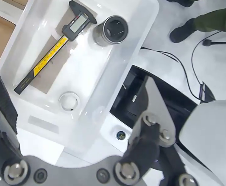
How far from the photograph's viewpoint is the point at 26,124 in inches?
9.22

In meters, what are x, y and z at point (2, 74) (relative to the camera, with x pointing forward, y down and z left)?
(0.210, -0.028, 0.182)

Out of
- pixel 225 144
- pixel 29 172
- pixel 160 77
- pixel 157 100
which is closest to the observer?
pixel 29 172

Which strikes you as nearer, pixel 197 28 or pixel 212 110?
pixel 212 110

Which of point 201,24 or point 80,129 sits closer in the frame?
point 80,129

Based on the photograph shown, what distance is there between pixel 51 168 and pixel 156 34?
1.293 meters

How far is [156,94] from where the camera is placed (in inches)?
4.61

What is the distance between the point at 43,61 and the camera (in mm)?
283

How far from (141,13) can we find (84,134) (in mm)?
266

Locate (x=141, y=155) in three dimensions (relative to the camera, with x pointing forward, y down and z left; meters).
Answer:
(0.080, 0.030, -0.013)

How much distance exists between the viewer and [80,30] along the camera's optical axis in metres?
0.290

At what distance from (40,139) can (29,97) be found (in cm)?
10.3

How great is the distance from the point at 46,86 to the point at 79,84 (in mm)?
76

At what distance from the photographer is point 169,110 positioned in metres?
0.889

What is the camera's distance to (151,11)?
26.6 cm

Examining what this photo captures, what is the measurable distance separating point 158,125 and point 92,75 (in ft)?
0.845

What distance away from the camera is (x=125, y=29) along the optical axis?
27.3 cm

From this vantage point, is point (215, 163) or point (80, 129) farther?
point (215, 163)

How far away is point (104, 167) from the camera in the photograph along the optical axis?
0.222 feet

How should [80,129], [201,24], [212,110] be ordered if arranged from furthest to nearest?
[201,24] > [212,110] > [80,129]

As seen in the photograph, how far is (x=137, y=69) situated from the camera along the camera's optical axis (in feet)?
2.790

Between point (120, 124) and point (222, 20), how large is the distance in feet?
2.842

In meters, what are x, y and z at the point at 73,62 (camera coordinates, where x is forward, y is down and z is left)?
(0.316, -0.067, 0.086)
